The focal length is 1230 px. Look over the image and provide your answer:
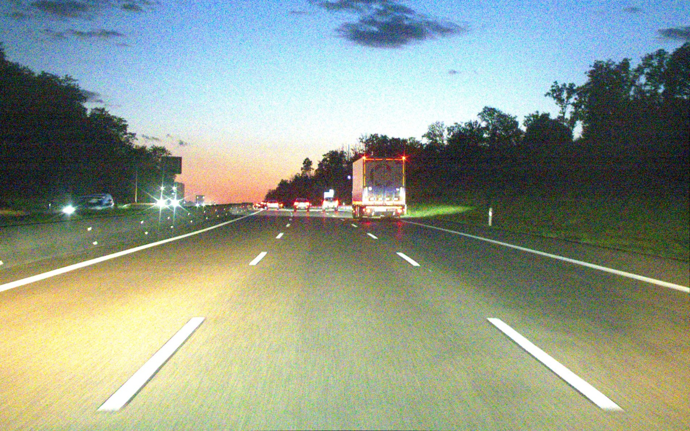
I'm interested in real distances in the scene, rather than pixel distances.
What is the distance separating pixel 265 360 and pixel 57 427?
3247 mm

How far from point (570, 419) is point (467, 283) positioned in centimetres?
1097

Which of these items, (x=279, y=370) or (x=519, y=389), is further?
(x=279, y=370)

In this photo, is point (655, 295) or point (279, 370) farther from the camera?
point (655, 295)

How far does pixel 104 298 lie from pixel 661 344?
7831 mm

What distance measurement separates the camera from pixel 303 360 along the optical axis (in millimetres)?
10608

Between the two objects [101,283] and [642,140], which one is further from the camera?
[642,140]

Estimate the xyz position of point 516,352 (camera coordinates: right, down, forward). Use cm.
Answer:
(160, 129, 1133)

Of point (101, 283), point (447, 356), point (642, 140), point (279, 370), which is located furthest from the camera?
point (642, 140)

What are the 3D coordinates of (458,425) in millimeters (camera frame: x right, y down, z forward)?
(741, 1359, 7852)

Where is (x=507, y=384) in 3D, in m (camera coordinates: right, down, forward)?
(1.26, 1.32, 9.45)

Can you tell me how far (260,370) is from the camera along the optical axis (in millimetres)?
10102

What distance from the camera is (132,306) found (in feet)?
51.0

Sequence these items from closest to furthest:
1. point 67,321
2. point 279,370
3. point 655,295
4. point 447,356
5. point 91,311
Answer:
point 279,370, point 447,356, point 67,321, point 91,311, point 655,295

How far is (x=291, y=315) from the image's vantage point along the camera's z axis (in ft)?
47.5

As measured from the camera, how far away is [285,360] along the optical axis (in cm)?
1079

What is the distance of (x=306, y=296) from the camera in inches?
666

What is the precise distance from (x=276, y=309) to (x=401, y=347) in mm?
3786

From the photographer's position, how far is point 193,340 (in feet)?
39.3

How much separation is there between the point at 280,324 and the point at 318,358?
9.32 feet

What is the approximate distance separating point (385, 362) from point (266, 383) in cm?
146

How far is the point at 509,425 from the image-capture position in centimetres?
779

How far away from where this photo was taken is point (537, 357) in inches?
431
